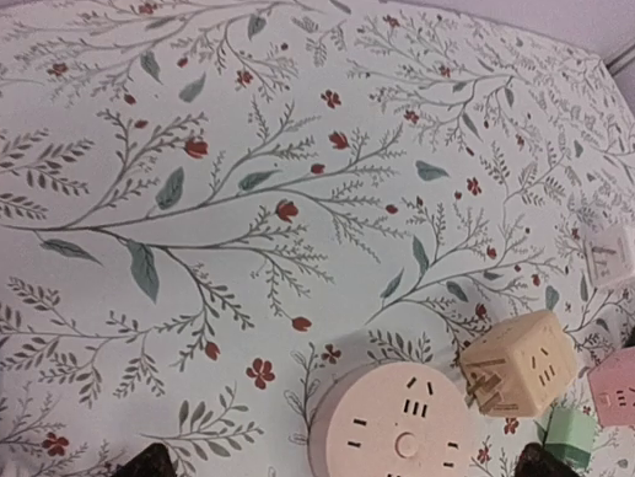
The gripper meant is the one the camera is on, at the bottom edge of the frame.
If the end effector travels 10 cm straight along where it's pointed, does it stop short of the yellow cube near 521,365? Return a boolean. true
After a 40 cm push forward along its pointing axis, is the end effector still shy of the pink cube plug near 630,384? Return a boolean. false
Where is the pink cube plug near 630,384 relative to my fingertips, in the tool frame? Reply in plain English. Using the gripper's own axes, the move from the fingertips to the pink cube plug near 630,384 is 25.3 cm to the right, 14.0 cm down and 16.5 cm forward.
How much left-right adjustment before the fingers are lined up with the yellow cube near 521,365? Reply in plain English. Around 10.9 cm to the right.
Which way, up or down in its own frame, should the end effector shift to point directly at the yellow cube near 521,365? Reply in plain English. In gripper coordinates, pointing straight at the yellow cube near 521,365 requires the gripper to move down.
